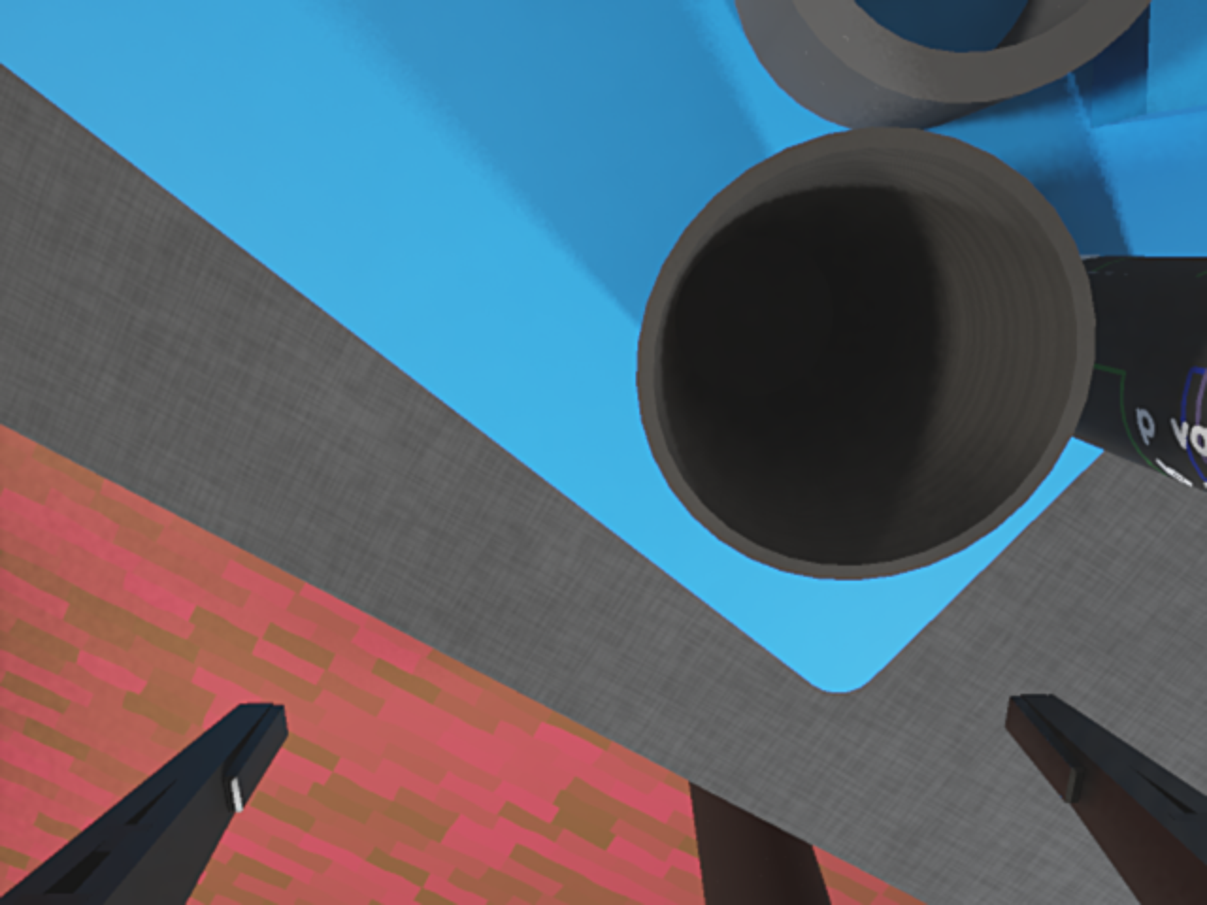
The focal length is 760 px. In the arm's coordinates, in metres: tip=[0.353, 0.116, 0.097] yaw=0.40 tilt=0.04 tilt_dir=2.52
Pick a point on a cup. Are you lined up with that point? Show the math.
Cup: at (864, 353)
Spot straight below the gripper: (628, 439)
Gap right in the image ~ 0.064 m
Gap up in the image ~ 0.031 m
Image right, in the arm's axes = (cos(yaw), sin(yaw)) = (cos(0.40), sin(0.40)) = (0.921, 0.389)
Image up, in the arm's axes = (-sin(yaw), cos(yaw)) = (-0.389, 0.921)
Move = gap right * image right + gap up * image up = 0.064 * (0.921, 0.389) + 0.031 * (-0.389, 0.921) = (0.047, 0.053) m
Target = tip + move = (0.353, 0.116) + (0.047, 0.053) = (0.400, 0.169) m
Length of the move = sqrt(0.047**2 + 0.053**2) = 0.071 m
Lined up (within 0.02 m)? 0.071 >= 0.02, so no
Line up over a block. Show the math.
Block: at (1153, 66)
Spot straight below the gripper: (628, 439)
Gap right in the image ~ 0.135 m
Gap up in the image ~ 0.104 m
Image right, in the arm's axes = (cos(yaw), sin(yaw)) = (cos(0.40), sin(0.40)) = (0.921, 0.389)
Image up, in the arm's axes = (-sin(yaw), cos(yaw)) = (-0.389, 0.921)
Move = gap right * image right + gap up * image up = 0.135 * (0.921, 0.389) + 0.104 * (-0.389, 0.921) = (0.084, 0.148) m
Target = tip + move = (0.353, 0.116) + (0.084, 0.148) = (0.437, 0.264) m
Length of the move = sqrt(0.084**2 + 0.148**2) = 0.170 m
Lined up before the move (within 0.02 m)? 0.170 >= 0.02, so no
